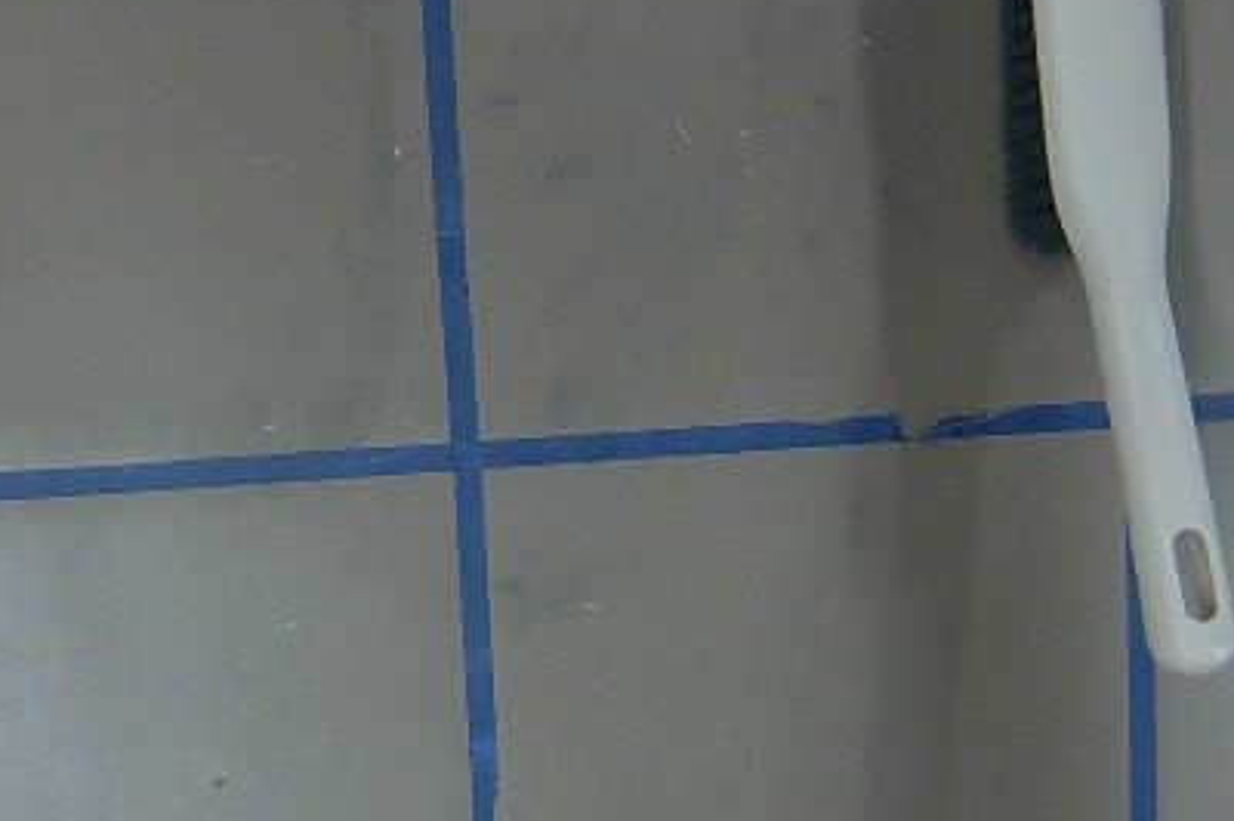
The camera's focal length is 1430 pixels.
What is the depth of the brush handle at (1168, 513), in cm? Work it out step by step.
Real span ≈ 12.2 cm
Endpoints: (1122, 279), (1201, 675)
Apparent span = √((1201 - 1122)² + (675 - 279)²) = 404 px
Depth = focal length × real span / apparent span = 1430 × 12.2 / 404 = 43.2 cm
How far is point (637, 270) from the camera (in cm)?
49.3
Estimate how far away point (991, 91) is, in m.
0.492
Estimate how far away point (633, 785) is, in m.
0.510
